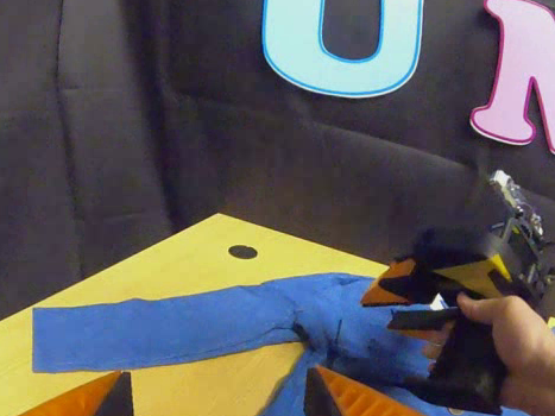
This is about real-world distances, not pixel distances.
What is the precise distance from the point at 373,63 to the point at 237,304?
0.50m

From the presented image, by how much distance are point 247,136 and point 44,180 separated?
47.5cm

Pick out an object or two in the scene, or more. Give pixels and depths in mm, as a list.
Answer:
- yellow desk (182,413): 325 mm

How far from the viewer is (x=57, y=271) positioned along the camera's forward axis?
2.658 ft

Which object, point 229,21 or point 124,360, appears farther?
point 229,21

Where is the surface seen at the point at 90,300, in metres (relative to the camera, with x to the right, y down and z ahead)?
(-0.270, 0.151, 0.489)

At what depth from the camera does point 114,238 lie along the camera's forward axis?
90.4 centimetres

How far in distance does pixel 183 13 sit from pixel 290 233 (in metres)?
0.58

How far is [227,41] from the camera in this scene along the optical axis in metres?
0.68

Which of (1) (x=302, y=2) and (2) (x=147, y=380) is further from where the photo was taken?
(1) (x=302, y=2)

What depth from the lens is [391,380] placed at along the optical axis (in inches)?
14.62

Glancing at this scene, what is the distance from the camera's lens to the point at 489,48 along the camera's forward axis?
51.5 cm

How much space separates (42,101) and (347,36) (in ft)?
2.13

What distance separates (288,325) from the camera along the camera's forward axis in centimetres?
49.3

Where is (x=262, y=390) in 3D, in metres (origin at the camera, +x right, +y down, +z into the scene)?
(-0.011, 0.231, 0.380)

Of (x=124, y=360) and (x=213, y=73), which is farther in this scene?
(x=213, y=73)

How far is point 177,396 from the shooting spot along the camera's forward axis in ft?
1.14

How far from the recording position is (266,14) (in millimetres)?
629
